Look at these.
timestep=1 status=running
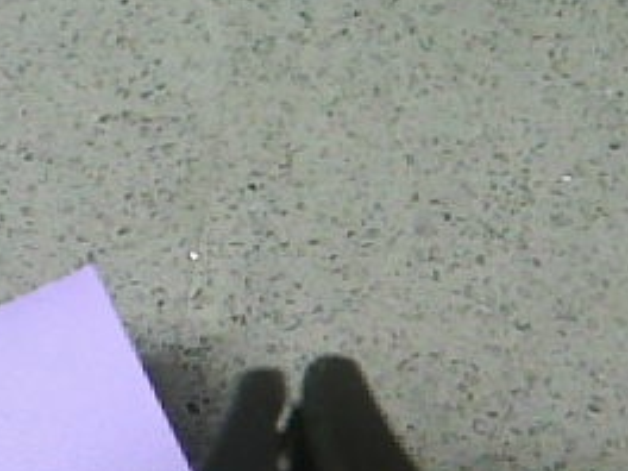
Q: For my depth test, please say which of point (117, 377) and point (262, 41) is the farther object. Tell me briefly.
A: Of point (117, 377) and point (262, 41), the more remote from the camera is point (262, 41).
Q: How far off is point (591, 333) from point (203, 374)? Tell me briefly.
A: In the real scene, point (203, 374) and point (591, 333) are separated by 3.8 inches, point to point.
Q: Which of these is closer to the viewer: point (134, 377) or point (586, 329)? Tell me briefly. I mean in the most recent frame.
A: Of point (134, 377) and point (586, 329), the lower depth value goes to point (134, 377).
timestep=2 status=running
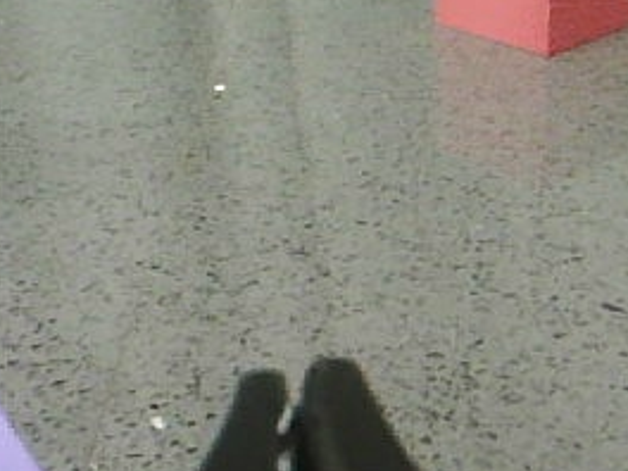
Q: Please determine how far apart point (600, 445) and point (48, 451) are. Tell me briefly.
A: The real-world distance between point (600, 445) and point (48, 451) is approximately 4.7 inches.
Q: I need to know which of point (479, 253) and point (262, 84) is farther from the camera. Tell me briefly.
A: Depth comparison of point (479, 253) and point (262, 84): the farther is point (262, 84).
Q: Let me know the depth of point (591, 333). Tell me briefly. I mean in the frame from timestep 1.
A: Point (591, 333) lies at roughly 11.7 inches from the camera.
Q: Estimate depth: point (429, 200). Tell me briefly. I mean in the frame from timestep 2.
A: Seen from the camera, point (429, 200) lies at a depth of 14.0 inches.
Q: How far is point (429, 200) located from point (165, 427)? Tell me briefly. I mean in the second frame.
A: distance from point (429, 200) to point (165, 427) is roughly 4.9 inches
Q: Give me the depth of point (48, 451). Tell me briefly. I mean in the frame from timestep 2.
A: The distance between the lens and point (48, 451) is 10.2 inches.
